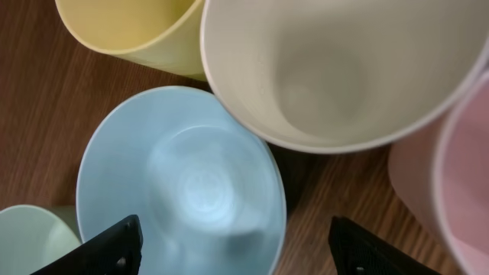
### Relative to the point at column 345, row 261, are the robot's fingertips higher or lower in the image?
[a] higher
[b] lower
[a] higher

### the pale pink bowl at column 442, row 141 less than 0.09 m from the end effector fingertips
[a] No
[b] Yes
[b] Yes

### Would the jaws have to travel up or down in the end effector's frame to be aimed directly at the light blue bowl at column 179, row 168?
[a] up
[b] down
[b] down

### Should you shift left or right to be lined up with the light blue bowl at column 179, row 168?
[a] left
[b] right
[a] left

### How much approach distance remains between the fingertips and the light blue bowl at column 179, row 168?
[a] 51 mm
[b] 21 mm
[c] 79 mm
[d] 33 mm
[c] 79 mm

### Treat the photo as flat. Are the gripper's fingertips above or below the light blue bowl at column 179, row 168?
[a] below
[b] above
[a] below

